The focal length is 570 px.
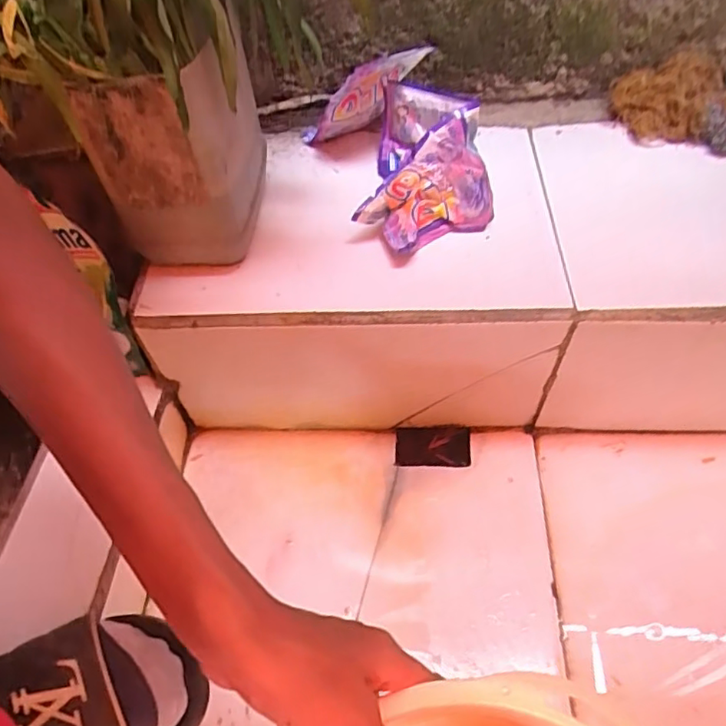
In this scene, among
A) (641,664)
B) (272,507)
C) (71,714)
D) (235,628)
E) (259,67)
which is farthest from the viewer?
(259,67)

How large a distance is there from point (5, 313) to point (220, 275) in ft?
1.00

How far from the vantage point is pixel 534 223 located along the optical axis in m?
0.57

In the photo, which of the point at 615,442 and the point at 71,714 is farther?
the point at 615,442

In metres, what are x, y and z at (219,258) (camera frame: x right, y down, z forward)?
(-0.141, -0.103, 0.564)

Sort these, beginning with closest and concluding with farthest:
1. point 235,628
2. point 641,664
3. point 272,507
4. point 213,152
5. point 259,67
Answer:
point 235,628 < point 213,152 < point 641,664 < point 272,507 < point 259,67

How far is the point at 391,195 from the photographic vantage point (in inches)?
21.30

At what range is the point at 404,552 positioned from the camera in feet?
1.97

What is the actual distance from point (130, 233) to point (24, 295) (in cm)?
30.4

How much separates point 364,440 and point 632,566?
0.31 metres

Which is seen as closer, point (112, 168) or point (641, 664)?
point (112, 168)

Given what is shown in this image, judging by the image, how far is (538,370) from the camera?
1.888ft

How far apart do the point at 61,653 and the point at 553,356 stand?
0.48 m

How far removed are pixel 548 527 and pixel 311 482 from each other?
0.26 metres

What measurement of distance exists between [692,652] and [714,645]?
0.071 feet

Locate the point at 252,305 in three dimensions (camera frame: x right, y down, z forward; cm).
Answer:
(-10.1, -5.2, 52.6)

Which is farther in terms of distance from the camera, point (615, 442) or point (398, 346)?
point (615, 442)

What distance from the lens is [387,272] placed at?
54.7 cm

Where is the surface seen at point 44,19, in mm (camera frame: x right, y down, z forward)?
(-199, -215, 359)

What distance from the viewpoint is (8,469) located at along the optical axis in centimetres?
92.2

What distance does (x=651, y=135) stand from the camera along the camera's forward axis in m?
0.65

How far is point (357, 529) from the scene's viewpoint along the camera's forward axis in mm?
613

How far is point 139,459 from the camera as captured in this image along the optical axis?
10.29 inches
